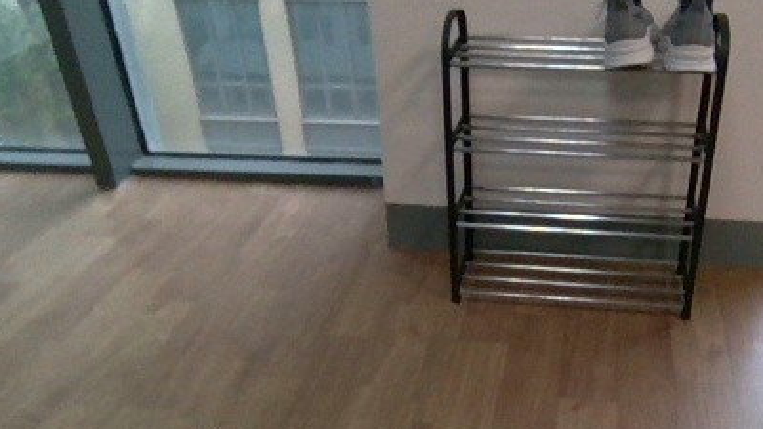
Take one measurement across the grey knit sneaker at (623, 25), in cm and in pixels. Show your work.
Actual size ≈ 8.1 cm
Opposite edges: (605, 25), (653, 25)
Apparent size = 653 − 605 = 48 px
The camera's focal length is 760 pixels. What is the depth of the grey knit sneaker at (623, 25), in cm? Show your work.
Distance = focal length × actual size ÷ apparent size = 760 × 8.1 ÷ 48 = 128.2 cm
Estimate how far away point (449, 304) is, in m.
1.53
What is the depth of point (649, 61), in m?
1.32
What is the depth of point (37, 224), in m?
1.83
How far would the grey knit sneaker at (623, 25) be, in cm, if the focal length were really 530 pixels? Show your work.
Distance = focal length × actual size ÷ apparent size = 530 × 8.1 ÷ 48 = 89.4 cm
